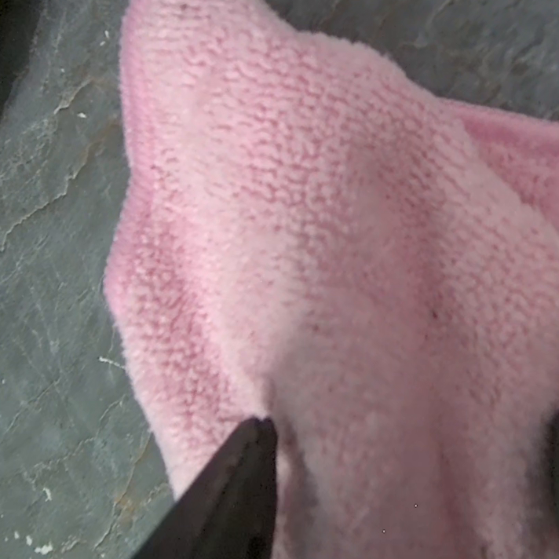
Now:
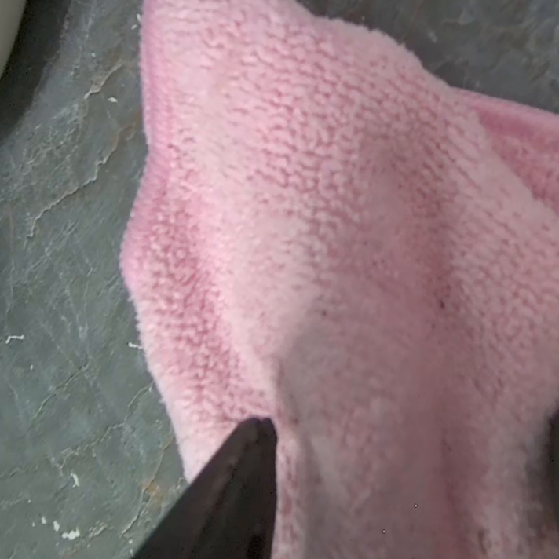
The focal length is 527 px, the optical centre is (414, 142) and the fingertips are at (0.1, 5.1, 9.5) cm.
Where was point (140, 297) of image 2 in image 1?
[125, 323]
